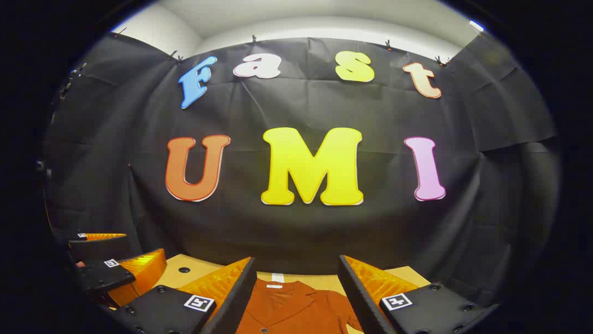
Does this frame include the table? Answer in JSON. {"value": true}
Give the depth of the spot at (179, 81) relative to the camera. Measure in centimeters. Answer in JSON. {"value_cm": 72.8}
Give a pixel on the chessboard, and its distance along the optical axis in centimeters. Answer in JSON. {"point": null, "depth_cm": null}
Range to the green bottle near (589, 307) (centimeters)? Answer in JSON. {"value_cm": null}
